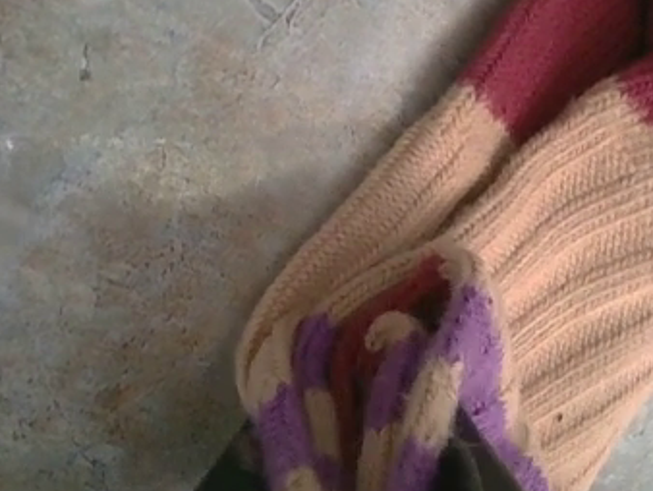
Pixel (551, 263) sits 11.1 centimeters from the camera.
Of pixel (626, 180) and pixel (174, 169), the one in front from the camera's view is pixel (174, 169).
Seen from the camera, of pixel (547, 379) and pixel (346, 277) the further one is pixel (547, 379).
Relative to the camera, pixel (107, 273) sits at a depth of 8.4 centimeters.
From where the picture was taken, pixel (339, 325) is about 9.7 centimeters away.
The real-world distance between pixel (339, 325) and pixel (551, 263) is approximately 3.5 centimeters.
